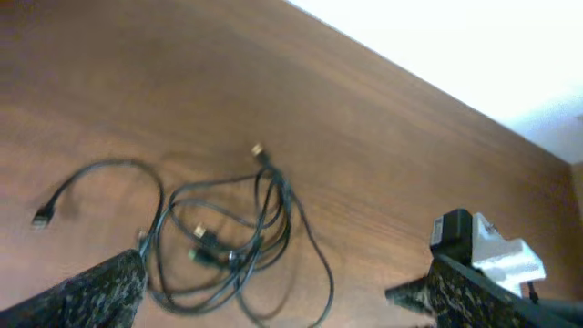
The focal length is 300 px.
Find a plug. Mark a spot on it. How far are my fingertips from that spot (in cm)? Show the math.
Where the fingertips would meet: at (289, 269), depth ~ 9.5 cm
Plug: at (43, 217), depth ~ 34.7 cm
Ahead = object depth - fingertip depth = 34.7 - 9.5 = 25.2 cm
Right of the fingertips ~ -29.4 cm
Down from the fingertips ~ 2.9 cm
Straight-line distance = sqrt(ahead**2 + right**2 + down**2) = sqrt(25.2**2 + (-29.4)**2 + 2.9**2) = 38.8 cm
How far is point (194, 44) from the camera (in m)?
0.505
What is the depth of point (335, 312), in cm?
46.7
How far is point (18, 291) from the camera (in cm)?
32.5
